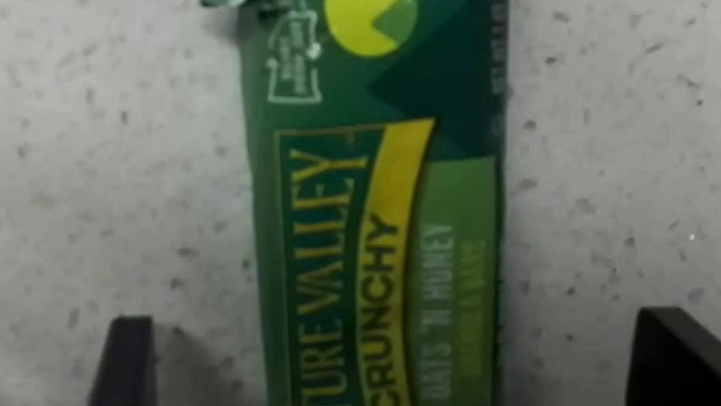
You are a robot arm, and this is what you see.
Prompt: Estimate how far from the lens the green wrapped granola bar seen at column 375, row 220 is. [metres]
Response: 0.146

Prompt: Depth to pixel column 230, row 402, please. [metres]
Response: 0.173

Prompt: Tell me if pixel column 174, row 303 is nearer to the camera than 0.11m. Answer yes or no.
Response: no

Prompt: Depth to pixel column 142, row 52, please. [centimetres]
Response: 15.1

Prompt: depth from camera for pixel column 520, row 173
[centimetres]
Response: 17.4

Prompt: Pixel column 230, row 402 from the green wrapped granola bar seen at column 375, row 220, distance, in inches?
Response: 2.1

